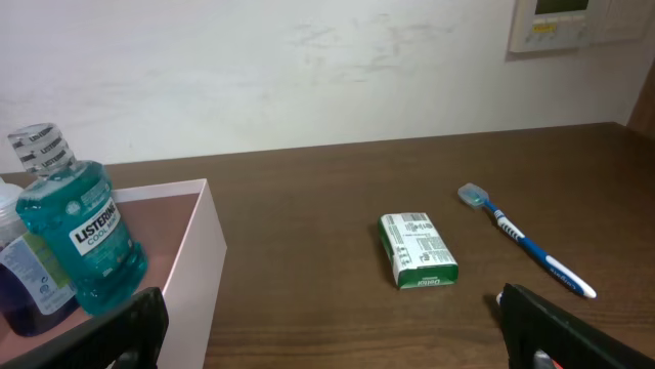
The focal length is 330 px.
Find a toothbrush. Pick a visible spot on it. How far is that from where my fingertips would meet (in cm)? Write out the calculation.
Where the fingertips would meet: pixel (323, 305), depth ≈ 9.5 cm
Toothbrush: pixel (474, 196), depth ≈ 41.8 cm
Forward = object depth − fingertip depth = 41.8 − 9.5 = 32.3 cm
Right of the fingertips ≈ 18.9 cm
Down from the fingertips ≈ -1.8 cm
Total distance = √(forward² + right² + down²) = √(32.3² + 18.9² + (-1.8)²) = 37.5 cm
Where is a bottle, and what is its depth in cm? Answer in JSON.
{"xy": [67, 209], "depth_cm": 26.2}
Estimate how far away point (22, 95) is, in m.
0.563
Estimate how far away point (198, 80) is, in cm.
56.6
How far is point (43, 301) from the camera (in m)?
0.287
